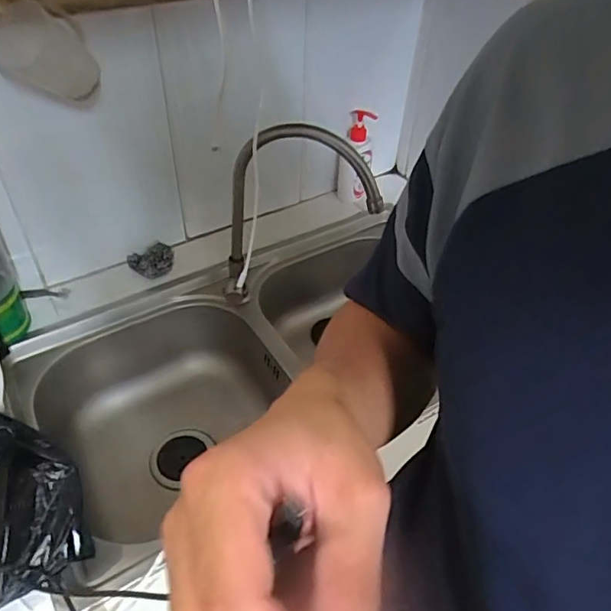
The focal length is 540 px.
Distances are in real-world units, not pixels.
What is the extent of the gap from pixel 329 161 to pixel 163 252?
0.368 meters

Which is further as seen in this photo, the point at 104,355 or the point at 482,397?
the point at 104,355

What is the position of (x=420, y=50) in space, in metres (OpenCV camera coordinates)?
(0.203, -0.452, 0.957)

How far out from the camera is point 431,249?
0.991 ft

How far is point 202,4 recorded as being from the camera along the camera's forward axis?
644mm

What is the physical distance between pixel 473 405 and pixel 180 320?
2.184ft

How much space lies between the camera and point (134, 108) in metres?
0.919

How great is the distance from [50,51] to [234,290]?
1.291 ft

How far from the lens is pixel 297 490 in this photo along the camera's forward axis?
0.635 feet

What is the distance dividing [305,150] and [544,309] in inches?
30.22

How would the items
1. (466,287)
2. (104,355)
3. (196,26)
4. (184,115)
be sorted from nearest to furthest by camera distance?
(466,287) → (196,26) → (104,355) → (184,115)

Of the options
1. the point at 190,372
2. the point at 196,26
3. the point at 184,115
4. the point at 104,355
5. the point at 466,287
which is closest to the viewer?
the point at 466,287

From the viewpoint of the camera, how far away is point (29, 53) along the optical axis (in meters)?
0.568

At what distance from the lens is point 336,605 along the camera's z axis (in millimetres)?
165

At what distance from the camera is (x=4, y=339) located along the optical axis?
2.468ft

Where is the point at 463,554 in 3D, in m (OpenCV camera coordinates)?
(0.087, 0.137, 0.298)

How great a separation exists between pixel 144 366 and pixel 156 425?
10.3 centimetres

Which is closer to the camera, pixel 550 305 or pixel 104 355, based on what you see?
pixel 550 305

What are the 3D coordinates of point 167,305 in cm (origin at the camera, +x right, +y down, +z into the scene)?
(-22.2, 0.0, 86.7)

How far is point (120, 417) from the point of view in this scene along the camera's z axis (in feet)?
2.909

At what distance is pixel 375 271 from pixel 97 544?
45.1 centimetres

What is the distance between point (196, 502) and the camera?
17.2 cm

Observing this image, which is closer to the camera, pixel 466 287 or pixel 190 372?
pixel 466 287
